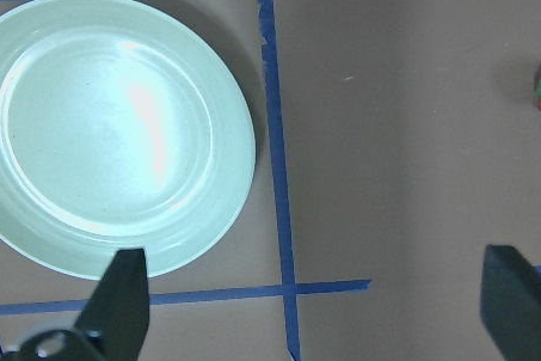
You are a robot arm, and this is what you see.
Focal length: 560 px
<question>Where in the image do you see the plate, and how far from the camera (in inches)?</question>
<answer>96,134, 14.7 inches</answer>
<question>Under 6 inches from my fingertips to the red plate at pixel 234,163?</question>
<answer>No red plate in this image</answer>
